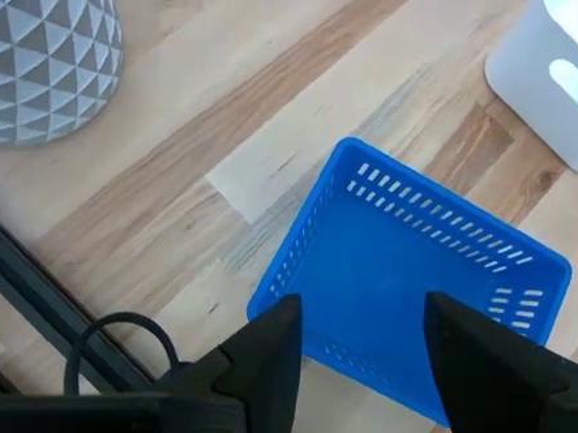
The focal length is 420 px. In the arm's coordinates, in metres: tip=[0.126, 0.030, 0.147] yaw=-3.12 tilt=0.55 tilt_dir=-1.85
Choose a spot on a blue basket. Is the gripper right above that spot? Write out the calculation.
Blue basket: at (390, 240)
Going straight down, the gripper lands at: (295, 312)
Error right in the image ~ 0.063 m
Error up in the image ~ 0.048 m
Image right, in the arm's axes = (cos(yaw), sin(yaw)) = (cos(-3.12), sin(-3.12)) = (-1.000, -0.022)
Image up, in the arm's axes = (-sin(yaw), cos(yaw)) = (0.022, -1.000)
Move = error right * image right + error up * image up = 0.063 * (-1.000, -0.022) + 0.048 * (0.022, -1.000) = (-0.062, -0.049) m
New position = tip + move = (0.126, 0.030) + (-0.062, -0.049) = (0.064, -0.019) m
Distance to move = sqrt((-0.062)**2 + (-0.049)**2) = 0.079 m
Lined up (within 0.02 m)? 0.079 >= 0.02, so no
